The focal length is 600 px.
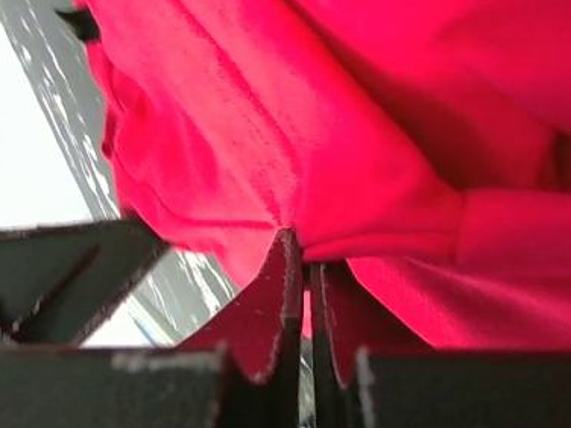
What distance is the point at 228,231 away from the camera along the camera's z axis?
0.196 meters

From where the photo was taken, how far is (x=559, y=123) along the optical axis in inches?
3.55

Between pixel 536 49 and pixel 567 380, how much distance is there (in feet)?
0.221

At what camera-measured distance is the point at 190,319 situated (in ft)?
1.419

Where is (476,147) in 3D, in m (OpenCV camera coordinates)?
(0.035, -0.012, 0.106)

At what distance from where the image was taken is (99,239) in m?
0.253

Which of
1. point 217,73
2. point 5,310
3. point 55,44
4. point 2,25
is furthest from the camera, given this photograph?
point 2,25

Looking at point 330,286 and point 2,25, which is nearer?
point 330,286

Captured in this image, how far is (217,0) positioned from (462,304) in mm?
91

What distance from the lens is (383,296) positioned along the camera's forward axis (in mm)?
147

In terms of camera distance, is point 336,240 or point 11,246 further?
point 11,246

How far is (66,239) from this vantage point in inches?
9.83

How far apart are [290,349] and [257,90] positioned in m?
0.078

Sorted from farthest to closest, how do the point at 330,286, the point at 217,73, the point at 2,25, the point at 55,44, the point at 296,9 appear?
the point at 2,25 → the point at 55,44 → the point at 217,73 → the point at 296,9 → the point at 330,286

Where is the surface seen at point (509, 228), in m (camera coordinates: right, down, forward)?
(0.038, 0.002, 0.100)

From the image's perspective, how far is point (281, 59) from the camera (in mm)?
130

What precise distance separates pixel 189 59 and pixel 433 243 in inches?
3.48

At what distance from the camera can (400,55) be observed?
10.9cm

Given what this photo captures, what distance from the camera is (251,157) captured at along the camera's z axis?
156mm

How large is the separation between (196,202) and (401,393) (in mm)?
181

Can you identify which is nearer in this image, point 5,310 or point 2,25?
point 5,310

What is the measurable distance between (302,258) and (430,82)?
0.143 ft

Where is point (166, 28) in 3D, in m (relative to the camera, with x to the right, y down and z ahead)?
(-0.033, -0.052, 0.165)
